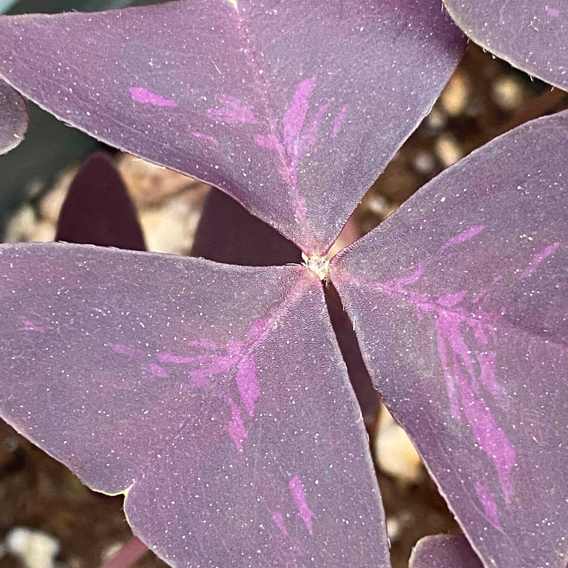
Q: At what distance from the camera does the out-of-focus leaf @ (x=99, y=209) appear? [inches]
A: 4.5
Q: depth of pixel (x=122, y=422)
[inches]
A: 3.5
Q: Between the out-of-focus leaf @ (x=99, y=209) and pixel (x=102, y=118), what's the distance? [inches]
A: 1.0
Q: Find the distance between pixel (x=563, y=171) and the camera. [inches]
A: 3.5
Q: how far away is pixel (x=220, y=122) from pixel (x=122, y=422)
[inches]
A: 1.1
